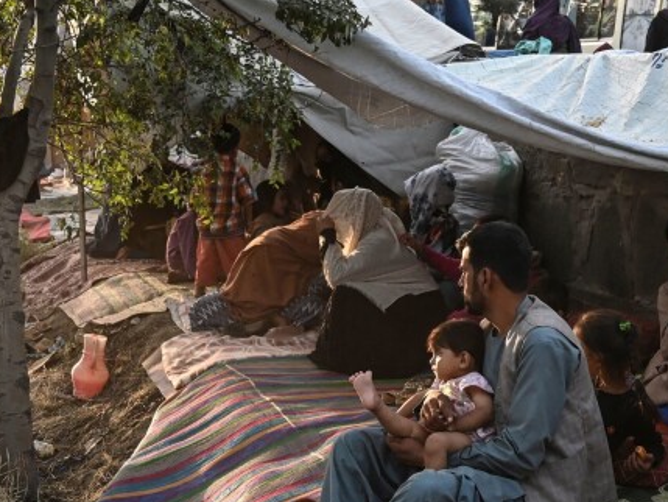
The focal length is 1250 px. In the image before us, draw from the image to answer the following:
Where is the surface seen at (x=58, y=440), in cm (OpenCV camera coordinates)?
(-163, 111, 726)

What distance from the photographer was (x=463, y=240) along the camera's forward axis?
442 centimetres

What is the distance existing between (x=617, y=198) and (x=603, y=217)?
157mm

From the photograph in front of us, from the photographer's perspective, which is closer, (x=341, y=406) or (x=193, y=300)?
(x=341, y=406)

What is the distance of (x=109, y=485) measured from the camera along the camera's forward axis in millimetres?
5822

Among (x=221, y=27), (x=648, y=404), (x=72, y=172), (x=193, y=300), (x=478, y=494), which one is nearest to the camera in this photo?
(x=478, y=494)

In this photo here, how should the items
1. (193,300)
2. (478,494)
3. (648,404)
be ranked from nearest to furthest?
(478,494) → (648,404) → (193,300)

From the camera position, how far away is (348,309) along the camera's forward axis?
663cm

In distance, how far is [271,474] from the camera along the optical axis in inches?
206

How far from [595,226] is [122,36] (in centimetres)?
295

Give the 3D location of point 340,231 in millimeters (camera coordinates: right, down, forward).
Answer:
(33, -107, 6982)

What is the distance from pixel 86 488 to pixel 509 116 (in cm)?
294

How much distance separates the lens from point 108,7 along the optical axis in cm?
555

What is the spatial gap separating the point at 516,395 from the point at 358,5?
14.5ft

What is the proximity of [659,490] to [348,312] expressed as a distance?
2.36 meters

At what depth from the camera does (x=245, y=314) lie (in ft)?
24.8

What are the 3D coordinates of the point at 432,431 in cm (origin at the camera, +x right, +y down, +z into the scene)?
(32, 60, 413)

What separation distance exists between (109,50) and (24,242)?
21.7 feet

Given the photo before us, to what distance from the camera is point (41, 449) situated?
7.02 m

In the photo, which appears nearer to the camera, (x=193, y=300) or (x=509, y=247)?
(x=509, y=247)

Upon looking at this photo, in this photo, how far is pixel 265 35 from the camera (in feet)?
19.6

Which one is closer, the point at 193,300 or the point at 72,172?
the point at 72,172

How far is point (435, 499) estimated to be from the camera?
12.4ft
